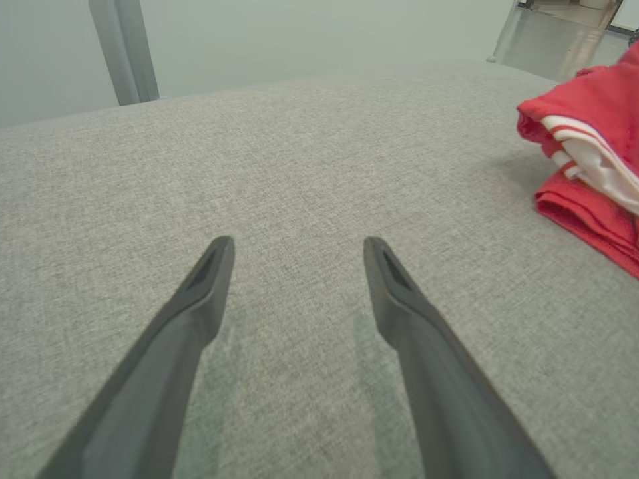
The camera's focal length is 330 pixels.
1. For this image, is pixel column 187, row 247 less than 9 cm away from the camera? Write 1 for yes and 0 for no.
0
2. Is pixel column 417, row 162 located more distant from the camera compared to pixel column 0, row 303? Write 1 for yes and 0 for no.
1
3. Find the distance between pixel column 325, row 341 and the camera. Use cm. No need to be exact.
Maybe 12 cm.
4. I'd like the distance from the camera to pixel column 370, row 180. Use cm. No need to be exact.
Maybe 20 cm.
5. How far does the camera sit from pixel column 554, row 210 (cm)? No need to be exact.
About 20 cm from the camera.
